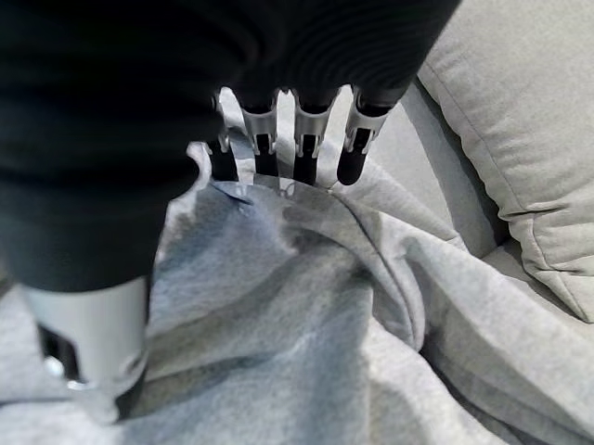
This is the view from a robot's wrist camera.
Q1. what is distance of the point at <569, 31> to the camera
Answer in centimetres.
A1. 24.3 cm

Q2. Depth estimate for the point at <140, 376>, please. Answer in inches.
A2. 3.1 in

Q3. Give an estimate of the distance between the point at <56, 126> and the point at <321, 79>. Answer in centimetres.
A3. 6.0 cm

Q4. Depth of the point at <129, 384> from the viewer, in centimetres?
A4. 7.3 cm

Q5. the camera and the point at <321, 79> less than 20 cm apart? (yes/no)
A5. yes

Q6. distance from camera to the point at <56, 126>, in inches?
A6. 1.6 in

